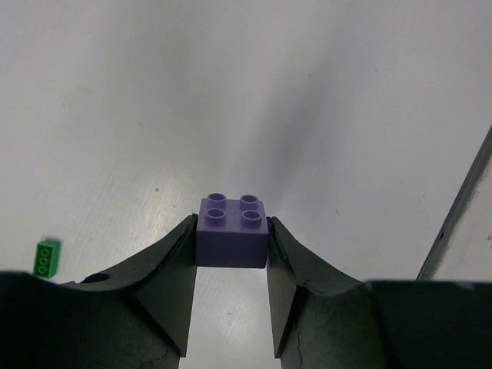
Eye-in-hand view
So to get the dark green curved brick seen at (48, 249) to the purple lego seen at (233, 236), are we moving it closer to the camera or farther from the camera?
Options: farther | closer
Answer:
closer
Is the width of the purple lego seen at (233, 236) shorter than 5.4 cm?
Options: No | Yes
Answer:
Yes
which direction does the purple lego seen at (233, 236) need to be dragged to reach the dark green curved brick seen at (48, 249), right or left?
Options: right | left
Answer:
left
